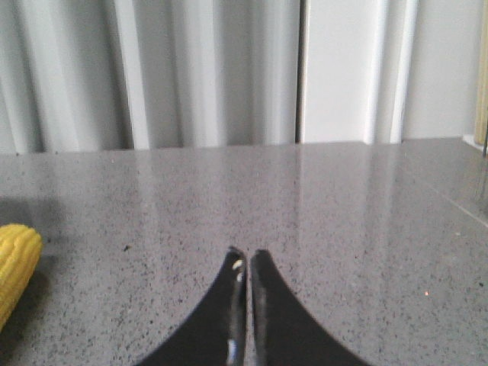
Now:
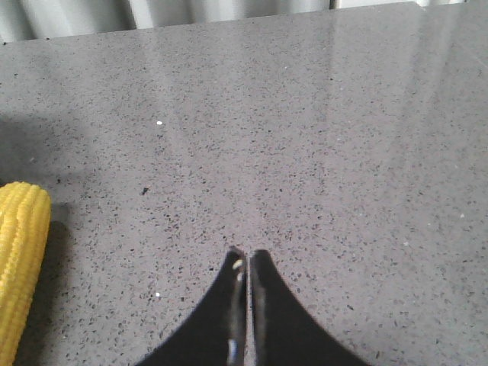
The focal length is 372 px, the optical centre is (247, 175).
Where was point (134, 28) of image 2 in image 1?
[133, 148]
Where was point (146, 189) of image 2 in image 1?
[127, 247]
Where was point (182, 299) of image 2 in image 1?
[151, 322]
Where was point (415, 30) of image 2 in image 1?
[362, 157]
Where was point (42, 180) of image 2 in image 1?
hidden
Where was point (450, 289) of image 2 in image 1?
[391, 315]
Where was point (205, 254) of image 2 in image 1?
[176, 290]
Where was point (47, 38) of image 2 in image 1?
[56, 152]
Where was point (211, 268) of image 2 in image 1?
[181, 300]
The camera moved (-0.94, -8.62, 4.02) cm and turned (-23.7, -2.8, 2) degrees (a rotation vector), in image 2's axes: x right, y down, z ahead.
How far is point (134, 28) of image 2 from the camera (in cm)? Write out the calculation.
Same point in image 1: (133, 148)
Lens distortion: small
With the camera's turn undone = (133, 148) rotated by (23.7, 2.8, -2) degrees = (136, -15)
Disparity in y = -15 - 28 = -43 px
Pixels from centre = -15 - 175 = -190 px
Depth = (focal length × move down - pixels from centre × move ahead) / disparity = (372 × (-8.62) - (-190) × 4.02) / (-43) = (-3206.64 - (-763.8)) / (-43) = -2442.84 / (-43) = 56.8 cm
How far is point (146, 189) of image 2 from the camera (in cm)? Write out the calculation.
Same point in image 1: (127, 247)
Lens distortion: small
With the camera's turn undone = (127, 247) rotated by (23.7, 2.8, -2) degrees = (146, 95)
Disparity in y = 95 - 189 = -94 px
Pixels from centre = 95 - 175 = -80 px
Depth = (focal length × move down - pixels from centre × move ahead) / disparity = (372 × (-8.62) - (-80) × 4.02) / (-94) = (-3206.64 - (-321.6)) / (-94) = -2885.04 / (-94) = 30.7 cm
